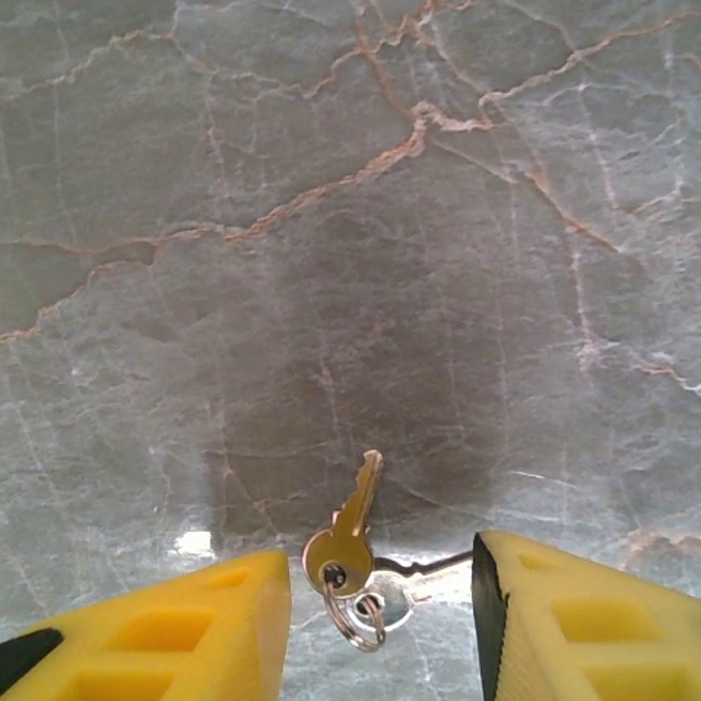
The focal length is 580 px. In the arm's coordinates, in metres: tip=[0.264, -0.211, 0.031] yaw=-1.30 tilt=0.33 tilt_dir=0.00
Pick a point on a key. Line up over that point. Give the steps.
Key: pixel (339, 554)
Spot straight below the gripper: (371, 513)
Gap right in the picture ≈ -0.007 m
Gap up in the picture ≈ -0.009 m
Picture right, in the arm's axes = (cos(yaw), sin(yaw)) = (cos(-1.30), sin(-1.30)) = (0.267, -0.964)
Picture up, in the arm's axes = (-sin(yaw), cos(yaw)) = (0.964, 0.267)
Move = gap right × picture right + gap up × picture up = -0.007 × (0.267, -0.964) + (-0.009) × (0.964, 0.267) = (-0.011, 0.004) m
Target = tip + move = (0.264, -0.211) + (-0.011, 0.004) = (0.253, -0.207) m
Distance to move = √((-0.011)² + 0.004²) = 0.012 m
Already lined up (within 0.02 m)? 0.012 < 0.02, so yes
